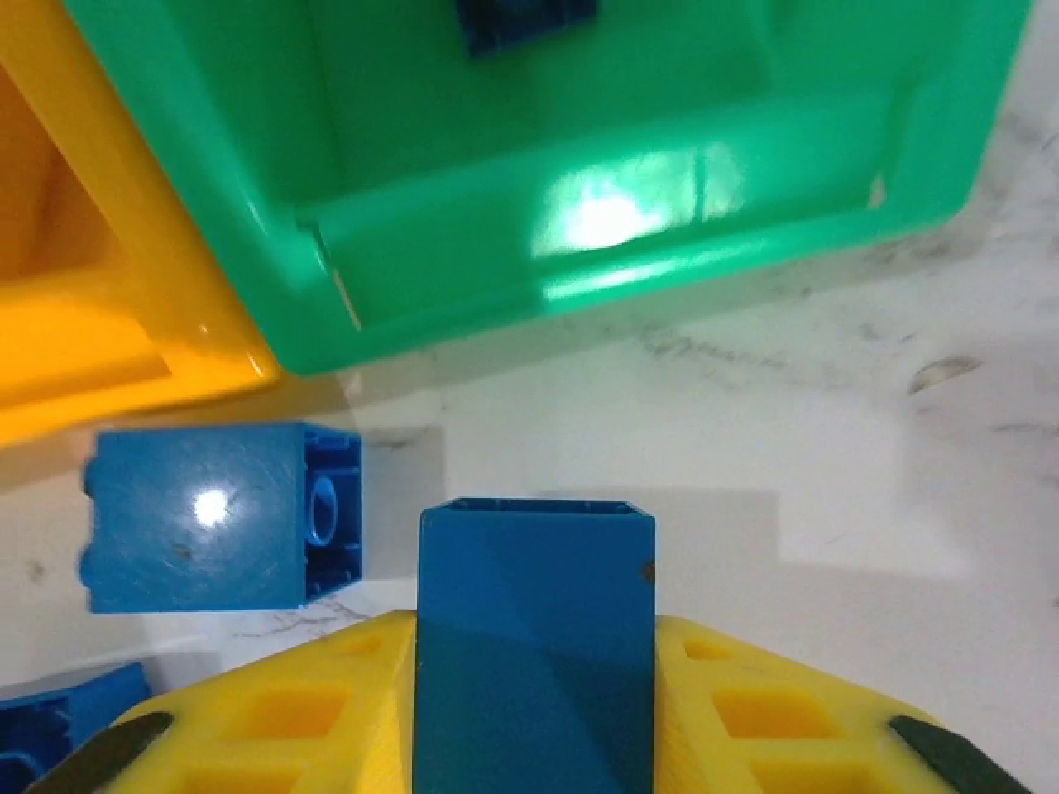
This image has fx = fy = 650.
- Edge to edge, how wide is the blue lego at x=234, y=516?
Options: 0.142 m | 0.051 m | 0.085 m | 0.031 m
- 0.031 m
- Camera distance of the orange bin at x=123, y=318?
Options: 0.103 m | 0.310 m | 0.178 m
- 0.103 m
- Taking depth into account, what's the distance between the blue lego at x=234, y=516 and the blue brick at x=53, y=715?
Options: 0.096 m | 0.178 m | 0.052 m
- 0.052 m
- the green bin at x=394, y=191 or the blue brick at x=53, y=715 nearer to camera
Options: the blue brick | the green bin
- the green bin
